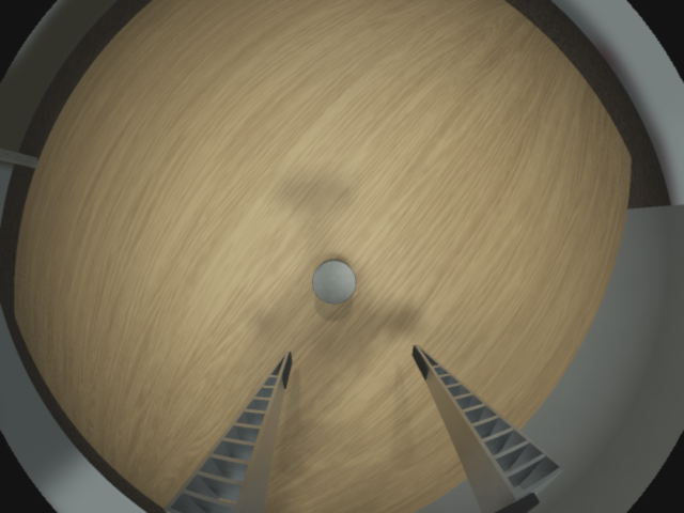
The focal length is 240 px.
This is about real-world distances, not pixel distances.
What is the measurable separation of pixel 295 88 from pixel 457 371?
0.312m

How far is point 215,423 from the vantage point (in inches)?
7.58

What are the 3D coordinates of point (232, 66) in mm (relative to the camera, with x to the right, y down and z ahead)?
(-115, -199, 175)

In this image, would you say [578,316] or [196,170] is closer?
[196,170]

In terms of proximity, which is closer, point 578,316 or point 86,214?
point 86,214

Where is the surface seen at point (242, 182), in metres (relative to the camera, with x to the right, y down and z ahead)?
(-0.084, -0.063, 0.182)

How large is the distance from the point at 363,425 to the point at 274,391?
0.490 feet

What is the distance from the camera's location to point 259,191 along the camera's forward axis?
18.3cm

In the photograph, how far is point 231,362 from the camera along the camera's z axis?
190 millimetres

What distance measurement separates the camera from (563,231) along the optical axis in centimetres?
19.5

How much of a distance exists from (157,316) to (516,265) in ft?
1.197

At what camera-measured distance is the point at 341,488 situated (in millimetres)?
202

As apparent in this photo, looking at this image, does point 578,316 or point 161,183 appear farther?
point 578,316

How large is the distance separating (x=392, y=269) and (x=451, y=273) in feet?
0.177

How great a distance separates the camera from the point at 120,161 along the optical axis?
175 millimetres

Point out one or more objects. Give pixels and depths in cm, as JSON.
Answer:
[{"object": "cylinder", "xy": [333, 281], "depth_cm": 16.3}]

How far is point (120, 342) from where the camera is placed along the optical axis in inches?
7.27

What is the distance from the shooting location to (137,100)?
0.171m
